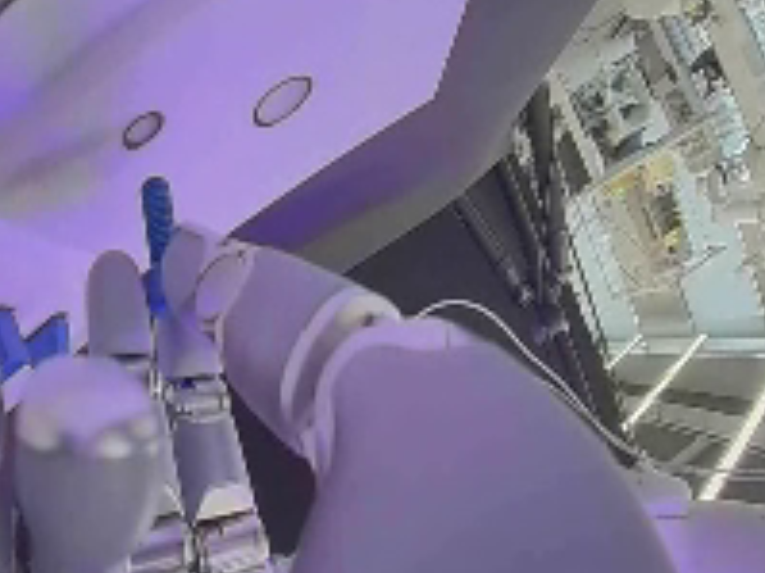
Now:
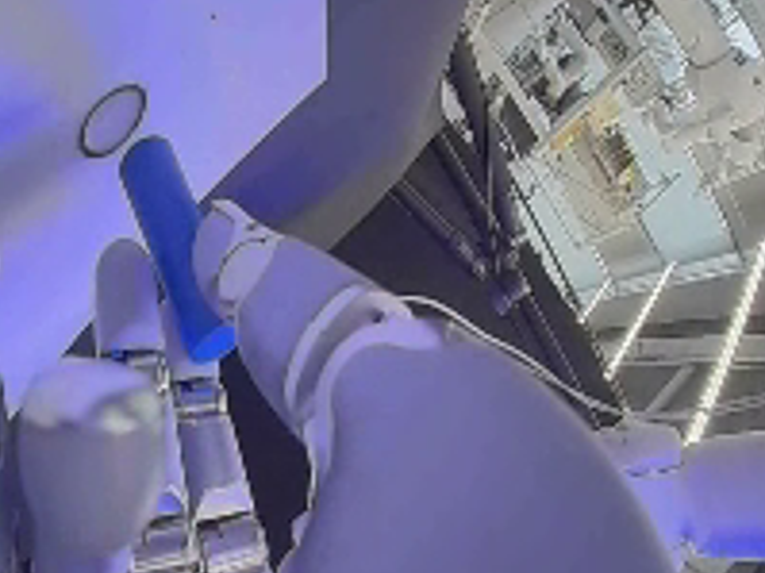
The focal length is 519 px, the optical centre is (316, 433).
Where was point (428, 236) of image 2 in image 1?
[480, 254]
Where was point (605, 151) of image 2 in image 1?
[655, 209]
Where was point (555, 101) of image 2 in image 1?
[613, 147]
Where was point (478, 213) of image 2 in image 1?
[528, 242]
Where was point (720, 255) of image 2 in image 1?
[753, 337]
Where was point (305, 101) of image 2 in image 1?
[413, 113]
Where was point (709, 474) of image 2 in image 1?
[709, 533]
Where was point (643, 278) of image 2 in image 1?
[674, 342]
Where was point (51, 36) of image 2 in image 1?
[268, 23]
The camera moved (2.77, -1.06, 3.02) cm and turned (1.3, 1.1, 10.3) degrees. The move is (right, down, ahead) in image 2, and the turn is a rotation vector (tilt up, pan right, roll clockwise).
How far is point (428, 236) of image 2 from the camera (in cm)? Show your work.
Same point in image 1: (480, 254)
Lens distortion: too large to triangulate
Depth by eye ~ 64.6 cm
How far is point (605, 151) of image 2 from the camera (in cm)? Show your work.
Same point in image 1: (655, 209)
Lens distortion: too large to triangulate
Depth by eye ~ 265.0 cm
